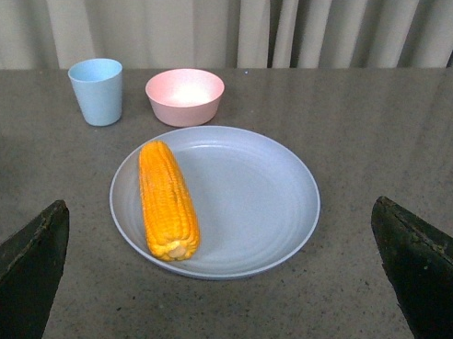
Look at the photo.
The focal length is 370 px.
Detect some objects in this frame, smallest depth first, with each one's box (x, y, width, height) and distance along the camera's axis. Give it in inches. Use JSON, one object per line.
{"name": "yellow corn cob", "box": [138, 141, 62, 120], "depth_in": 13.0}
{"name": "white plate", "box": [110, 126, 210, 153], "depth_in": 16.0}
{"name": "light blue cup", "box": [68, 58, 54, 68], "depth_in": 19.6}
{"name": "pink bowl", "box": [145, 69, 80, 58], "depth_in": 23.7}

